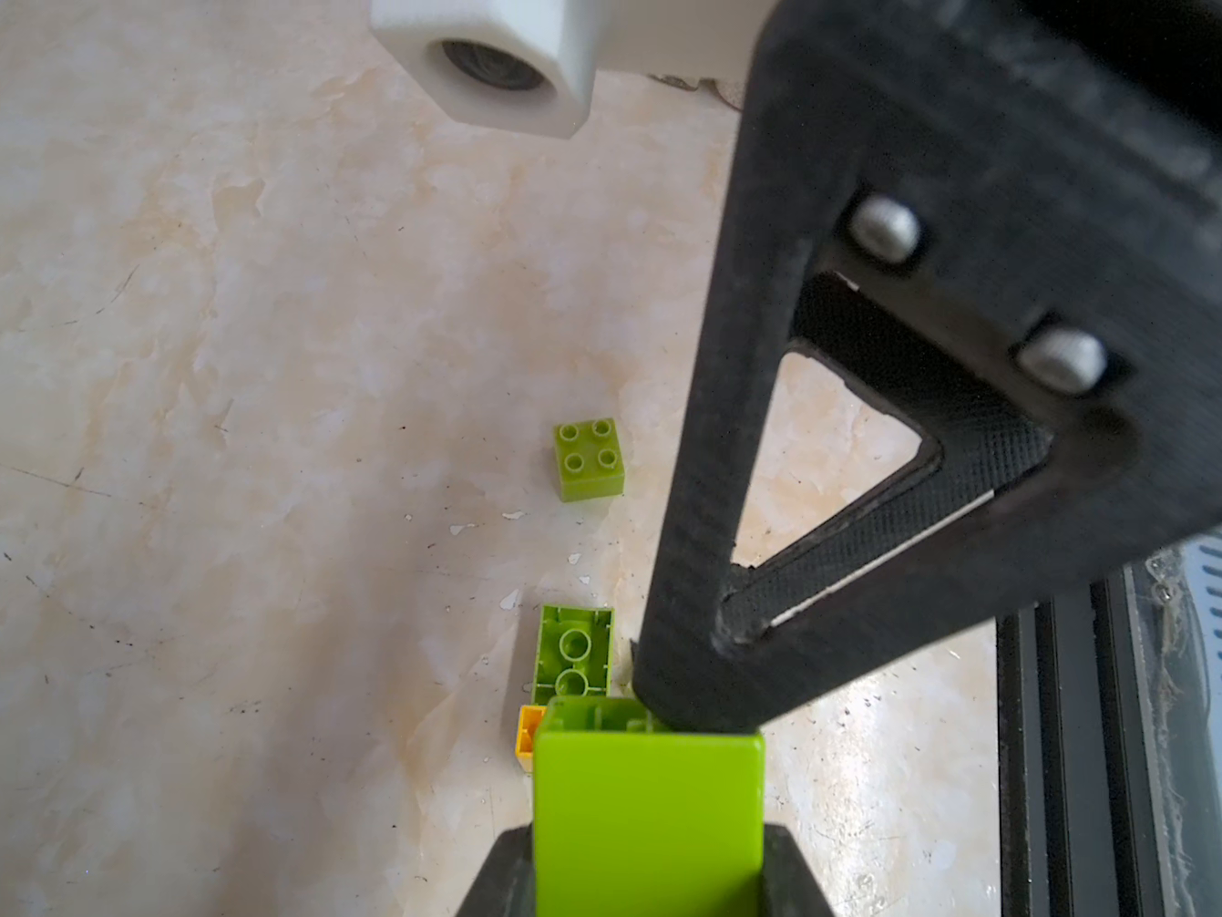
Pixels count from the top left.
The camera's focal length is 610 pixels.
Determine whether the tall lime-green brick @ (588, 448) is narrower than 70 millimetres. yes
What distance is the tall lime-green brick @ (588, 448) from the camera at? 299 millimetres
Distance of the green brick @ (576, 631) from the lens? 261 millimetres
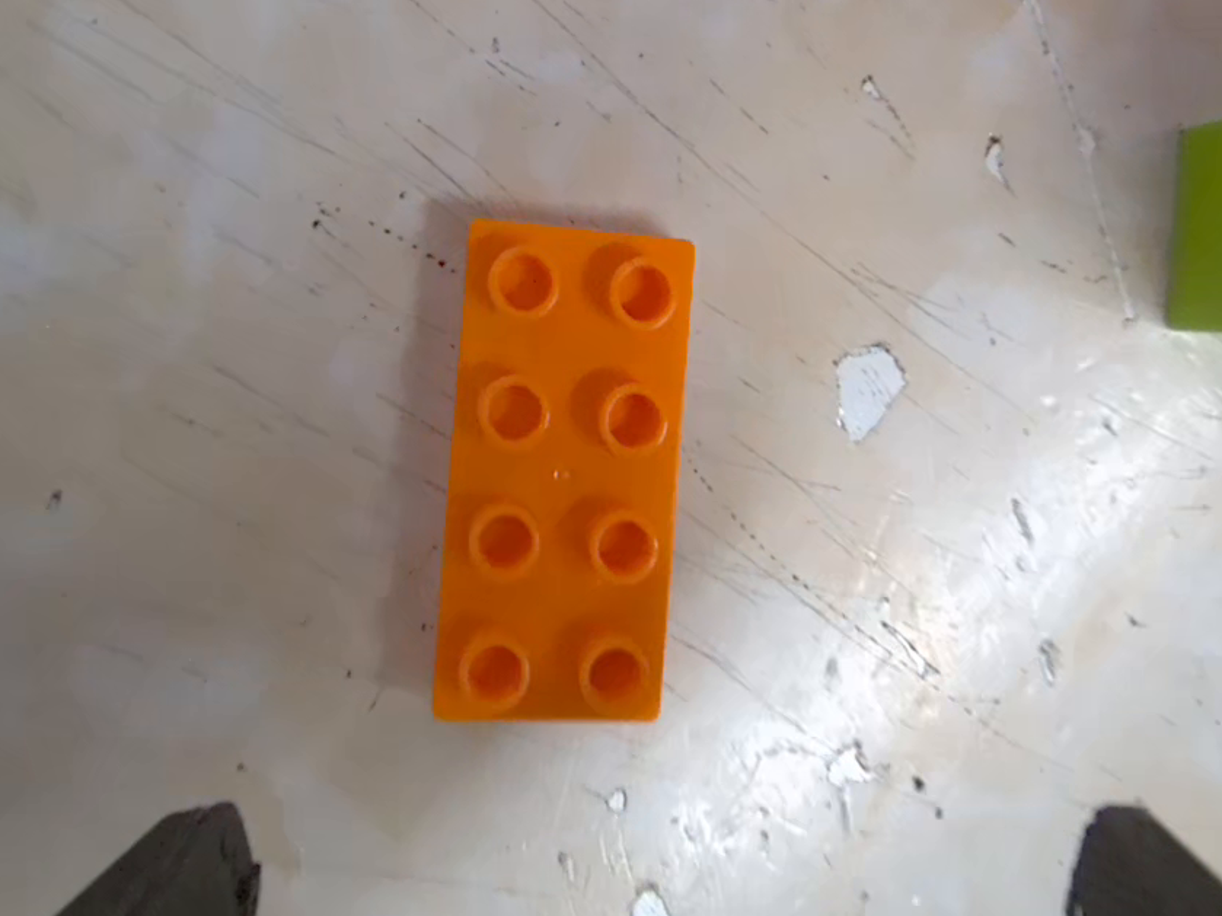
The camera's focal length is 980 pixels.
What distance is the orange plate from the camera at? 133 millimetres
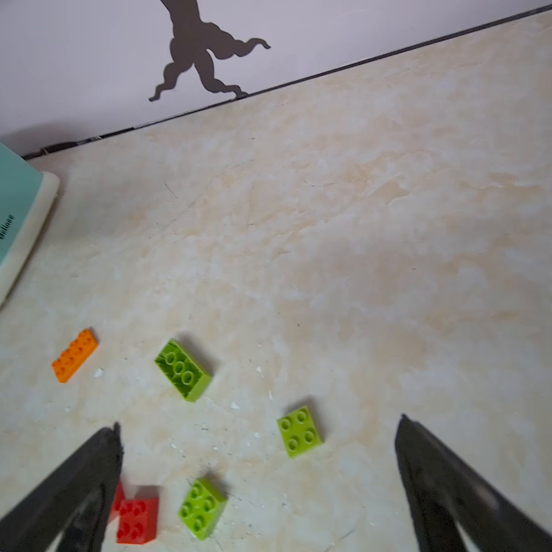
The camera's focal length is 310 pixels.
What distance is the small lime brick @ (297, 428) from the camera at? 283 millimetres
